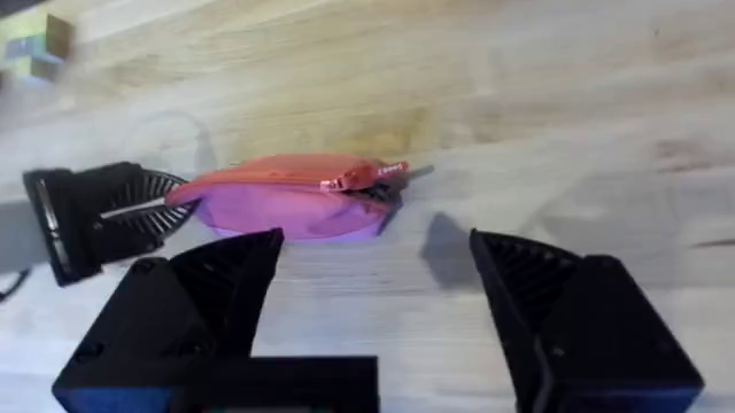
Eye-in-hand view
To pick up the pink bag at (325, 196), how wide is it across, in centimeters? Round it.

I'd put it at 8 cm.

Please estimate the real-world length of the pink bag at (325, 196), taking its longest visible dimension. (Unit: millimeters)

Approximately 222 mm.

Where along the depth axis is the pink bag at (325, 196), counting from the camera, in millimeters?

Estimated at 353 mm.

